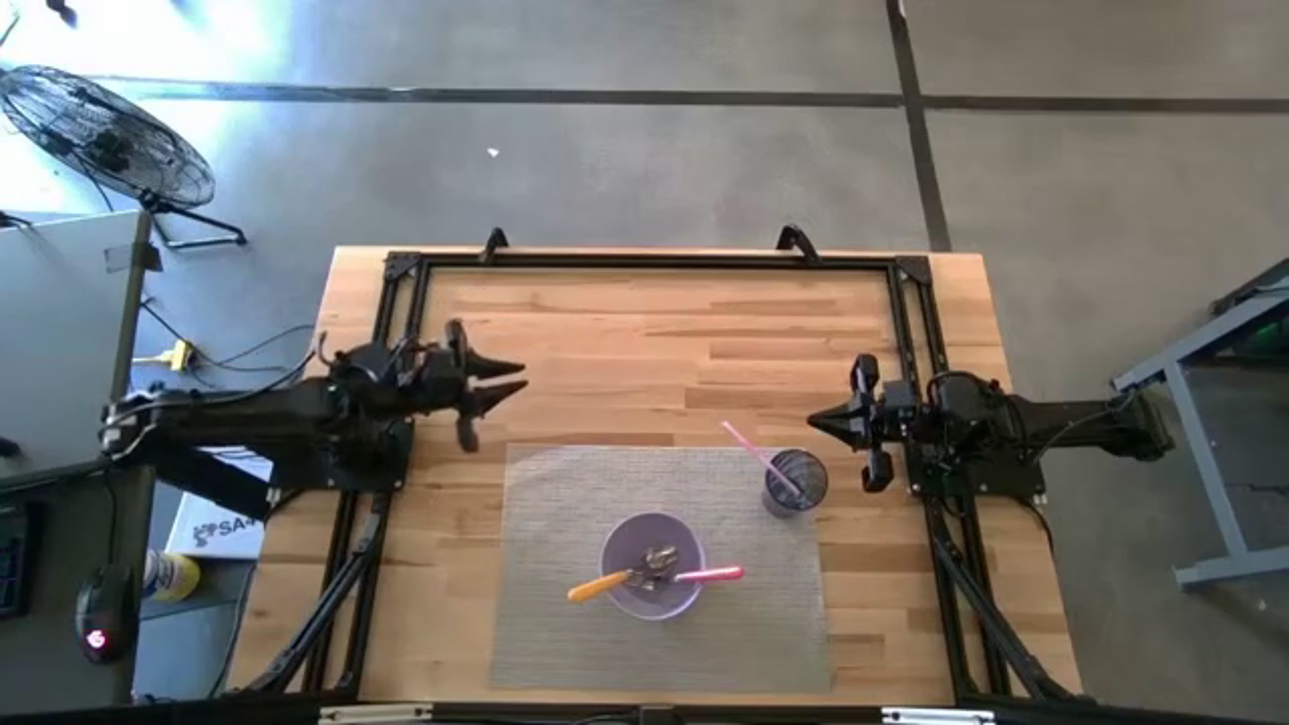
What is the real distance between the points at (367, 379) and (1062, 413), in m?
0.90
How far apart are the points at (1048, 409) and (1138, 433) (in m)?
0.13
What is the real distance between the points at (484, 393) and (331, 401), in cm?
19.2
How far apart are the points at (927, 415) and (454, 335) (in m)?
0.65
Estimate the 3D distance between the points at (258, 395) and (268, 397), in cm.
1.2
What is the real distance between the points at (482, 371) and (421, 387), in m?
0.09
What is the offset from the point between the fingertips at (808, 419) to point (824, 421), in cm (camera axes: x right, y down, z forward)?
1.9, 0.2, -1.2
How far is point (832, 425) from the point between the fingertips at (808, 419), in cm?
3.4
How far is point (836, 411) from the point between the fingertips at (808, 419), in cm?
3.9
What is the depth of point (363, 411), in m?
0.93
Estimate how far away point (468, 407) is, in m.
0.84
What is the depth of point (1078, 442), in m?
0.92
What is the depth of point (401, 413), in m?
0.85
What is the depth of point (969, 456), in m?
0.91
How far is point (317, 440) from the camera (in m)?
0.89
